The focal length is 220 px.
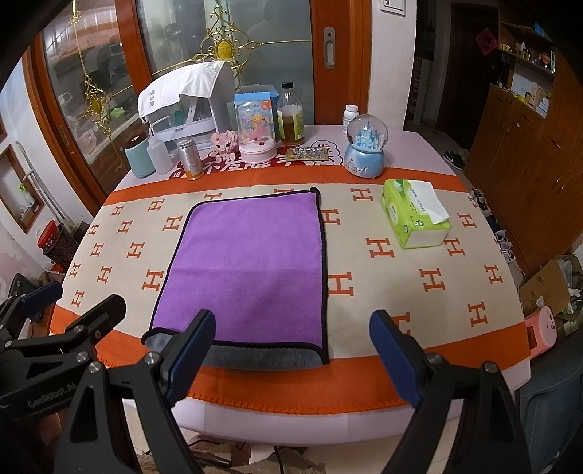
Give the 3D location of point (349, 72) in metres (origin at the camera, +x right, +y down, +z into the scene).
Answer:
(0.197, -0.608, 0.564)

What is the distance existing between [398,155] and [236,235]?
527 mm

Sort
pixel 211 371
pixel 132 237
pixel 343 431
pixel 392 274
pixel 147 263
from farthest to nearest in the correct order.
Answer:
pixel 132 237
pixel 147 263
pixel 392 274
pixel 211 371
pixel 343 431

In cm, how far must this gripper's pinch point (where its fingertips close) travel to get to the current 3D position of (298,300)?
21.0

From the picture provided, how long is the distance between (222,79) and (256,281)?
2.086 feet

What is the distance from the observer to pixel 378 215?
1.426 feet

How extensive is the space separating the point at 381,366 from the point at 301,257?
0.219 meters

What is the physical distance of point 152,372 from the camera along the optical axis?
0.066 meters

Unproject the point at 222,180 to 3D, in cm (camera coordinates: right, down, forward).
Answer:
(-18.2, -18.3, 54.2)

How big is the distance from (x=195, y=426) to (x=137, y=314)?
22.7 centimetres

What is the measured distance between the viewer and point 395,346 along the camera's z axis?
0.283 ft

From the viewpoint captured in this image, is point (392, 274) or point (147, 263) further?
point (147, 263)

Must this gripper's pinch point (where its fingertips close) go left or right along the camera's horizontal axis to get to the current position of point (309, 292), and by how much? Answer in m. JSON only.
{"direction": "right", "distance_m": 0.025}

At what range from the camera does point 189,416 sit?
0.233 metres

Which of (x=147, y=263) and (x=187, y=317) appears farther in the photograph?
(x=147, y=263)

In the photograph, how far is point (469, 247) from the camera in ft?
1.214

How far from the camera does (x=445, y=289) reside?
325 mm

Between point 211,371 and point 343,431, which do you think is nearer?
point 343,431

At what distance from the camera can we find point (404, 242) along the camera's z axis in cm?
36.5

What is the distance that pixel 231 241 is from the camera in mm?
410

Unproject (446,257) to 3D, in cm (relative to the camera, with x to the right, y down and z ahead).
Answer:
(30.3, 1.4, 36.2)

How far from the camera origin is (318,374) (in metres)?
0.270

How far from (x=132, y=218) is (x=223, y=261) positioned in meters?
0.348

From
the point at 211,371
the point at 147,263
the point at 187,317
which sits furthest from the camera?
the point at 147,263

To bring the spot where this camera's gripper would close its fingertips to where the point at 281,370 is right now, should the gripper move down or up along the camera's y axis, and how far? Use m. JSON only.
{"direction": "down", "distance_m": 0.130}

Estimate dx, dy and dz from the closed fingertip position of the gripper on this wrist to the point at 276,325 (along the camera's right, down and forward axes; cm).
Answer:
(-2.4, 7.4, 18.5)

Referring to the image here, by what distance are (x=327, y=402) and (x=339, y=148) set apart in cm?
62.9
